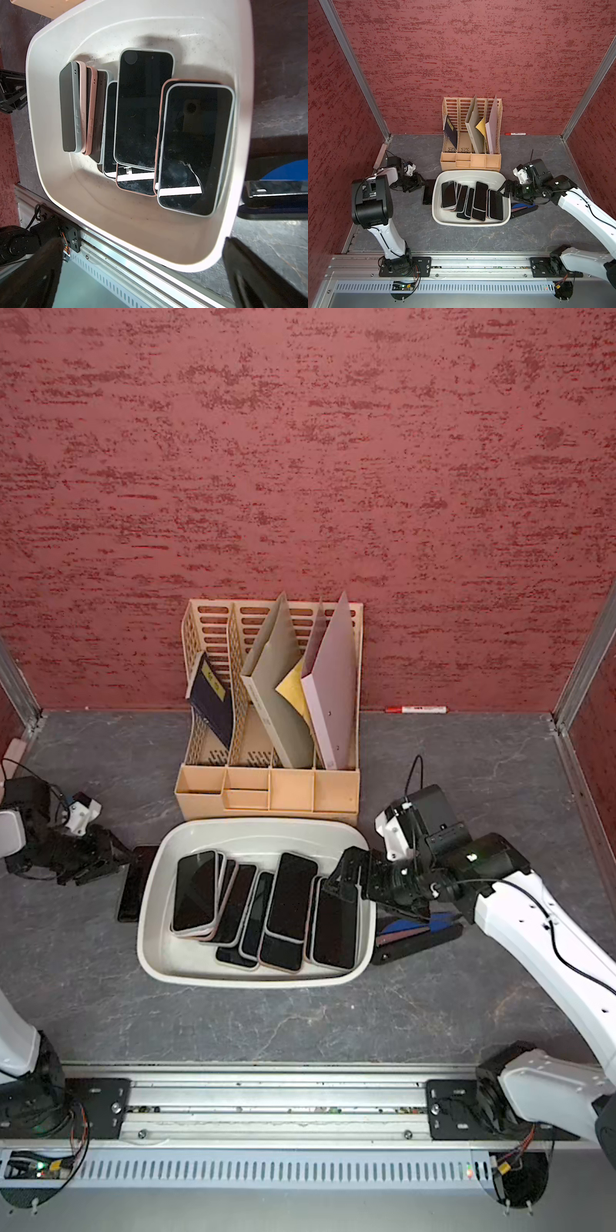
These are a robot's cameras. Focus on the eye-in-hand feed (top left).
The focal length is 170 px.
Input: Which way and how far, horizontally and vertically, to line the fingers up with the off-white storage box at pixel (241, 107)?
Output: Right by 0.07 meters, up by 0.06 meters.
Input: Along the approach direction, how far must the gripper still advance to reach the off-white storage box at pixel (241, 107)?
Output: Approx. 0.07 meters.
